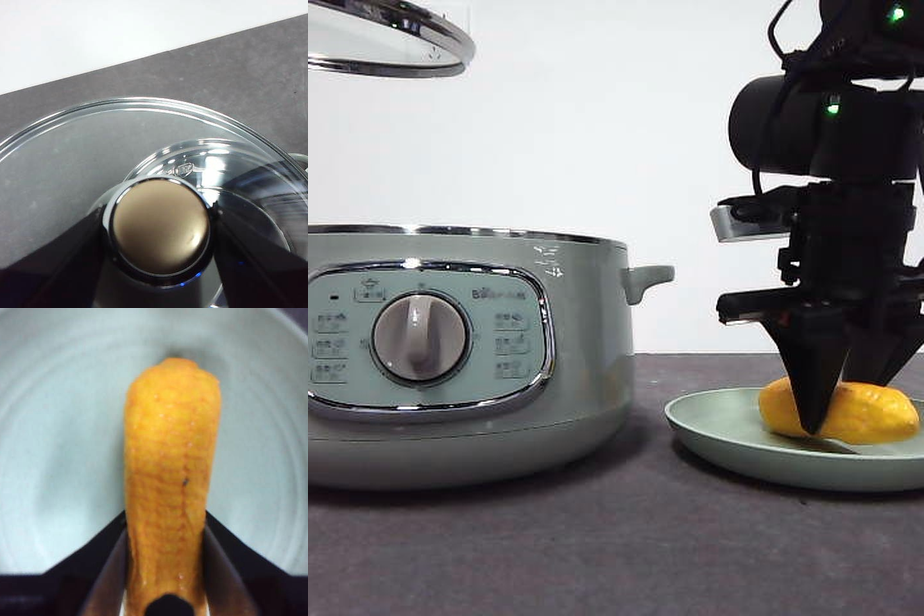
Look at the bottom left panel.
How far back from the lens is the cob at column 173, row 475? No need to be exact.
I'd say 10 cm.
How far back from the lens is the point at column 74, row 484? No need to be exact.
I'd say 15 cm.
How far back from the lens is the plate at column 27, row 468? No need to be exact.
I'd say 14 cm.
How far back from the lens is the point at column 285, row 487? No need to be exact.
I'd say 15 cm.
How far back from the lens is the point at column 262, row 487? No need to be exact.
I'd say 15 cm.
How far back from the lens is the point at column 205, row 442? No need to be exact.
I'd say 11 cm.
